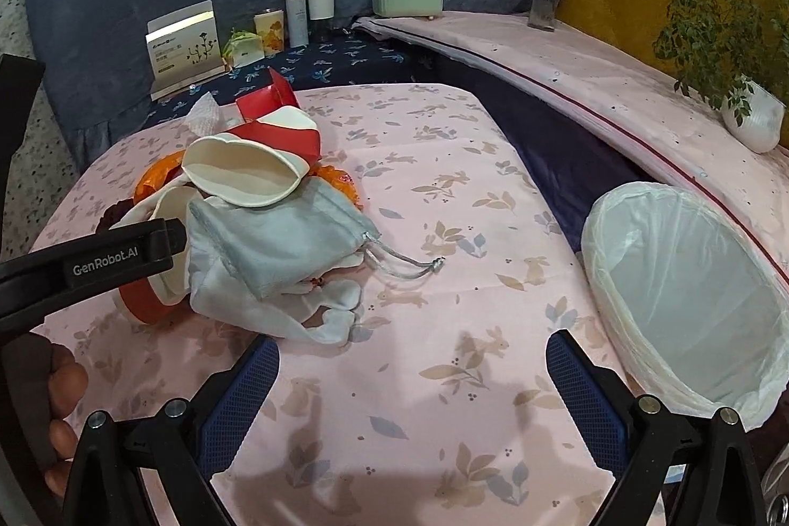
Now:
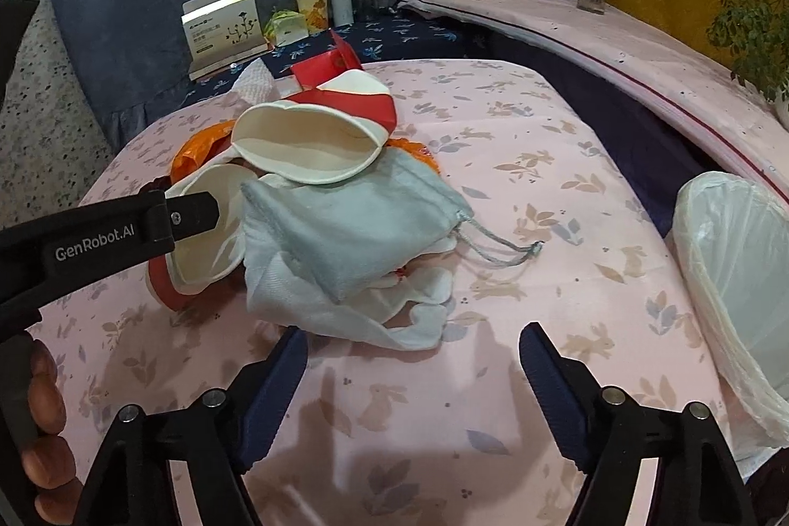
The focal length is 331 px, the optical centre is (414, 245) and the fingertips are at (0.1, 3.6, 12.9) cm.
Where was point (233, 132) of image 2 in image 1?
[183, 159]
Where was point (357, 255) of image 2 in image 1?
[278, 265]
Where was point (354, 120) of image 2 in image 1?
[281, 155]
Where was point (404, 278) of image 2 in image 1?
[318, 287]
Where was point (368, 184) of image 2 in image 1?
[291, 208]
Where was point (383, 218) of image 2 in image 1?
[301, 236]
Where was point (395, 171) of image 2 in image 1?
[315, 197]
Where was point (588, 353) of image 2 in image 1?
[483, 353]
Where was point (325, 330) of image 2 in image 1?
[255, 326]
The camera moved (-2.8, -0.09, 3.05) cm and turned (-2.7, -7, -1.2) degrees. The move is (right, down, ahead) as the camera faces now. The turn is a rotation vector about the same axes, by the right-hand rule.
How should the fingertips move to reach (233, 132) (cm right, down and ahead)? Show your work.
Same point in image 1: (183, 159)
Lens distortion: too large to triangulate
Estimated depth ≈ 14.9 cm
Right of the camera ≈ -9.6 cm
Down from the camera ≈ -6.0 cm
Offset = (right, down, depth) - fingertips = (-9.6, -6.0, 14.9) - (0.1, 3.6, 12.9) = (-9.7, -9.6, 2.0) cm
Between the fingers? no
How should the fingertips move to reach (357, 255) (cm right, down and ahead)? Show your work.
Same point in image 1: (278, 265)
Lens distortion: too large to triangulate
Estimated depth ≈ 11.8 cm
Right of the camera = (x - centre x) * depth / focal length = (357 - 414) * 11.8 / 331 = -2.0 cm
Down from the camera = (y - centre y) * depth / focal length = (255 - 245) * 11.8 / 331 = 0.4 cm
Offset = (right, down, depth) - fingertips = (-2.0, 0.4, 11.8) - (0.1, 3.6, 12.9) = (-2.1, -3.2, -1.1) cm
Between the fingers? no
